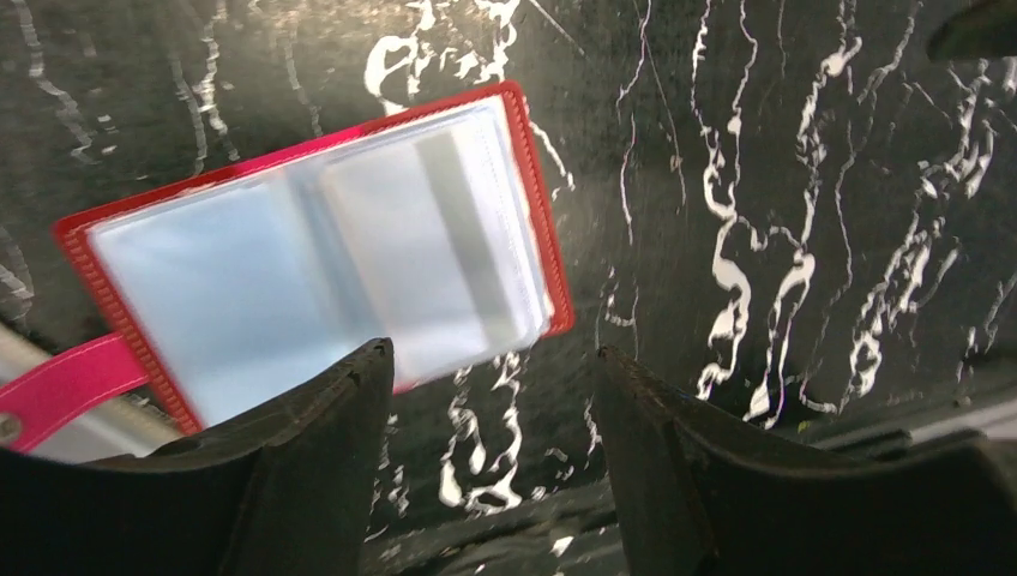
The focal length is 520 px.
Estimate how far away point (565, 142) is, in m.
0.20
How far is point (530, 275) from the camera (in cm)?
20.5
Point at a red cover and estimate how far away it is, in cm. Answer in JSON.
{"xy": [72, 227], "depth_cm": 16.1}
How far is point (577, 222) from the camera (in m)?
0.22
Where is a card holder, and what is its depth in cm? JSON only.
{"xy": [372, 234], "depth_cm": 18.2}
